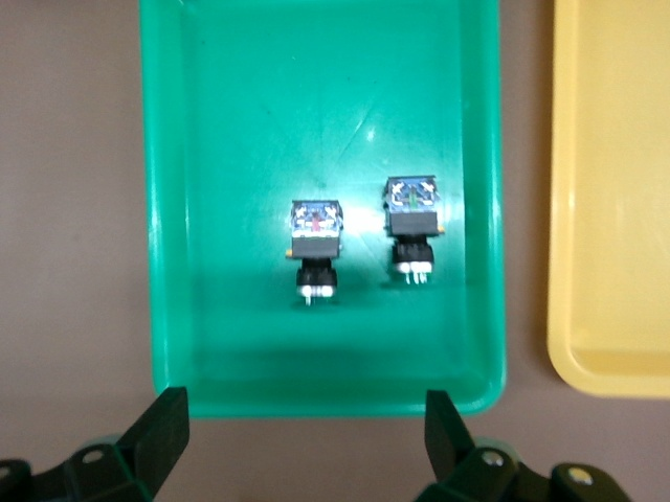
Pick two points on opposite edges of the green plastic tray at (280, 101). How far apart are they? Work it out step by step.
Real size ≈ 24.9 cm
Opposite edges: (148, 210), (501, 202)
Apparent size = √((501 − 148)² + (210 − 202)²) = 353 px
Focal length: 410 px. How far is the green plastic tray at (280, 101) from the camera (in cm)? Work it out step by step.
Depth = focal length × real size / apparent size = 410 × 24.9 / 353 = 28.9 cm
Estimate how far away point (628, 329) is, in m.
0.30
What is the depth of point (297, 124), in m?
0.31
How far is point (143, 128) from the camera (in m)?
0.29
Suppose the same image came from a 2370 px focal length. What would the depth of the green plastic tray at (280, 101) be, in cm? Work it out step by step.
Depth = focal length × real size / apparent size = 2370 × 24.9 / 353 = 167.2 cm
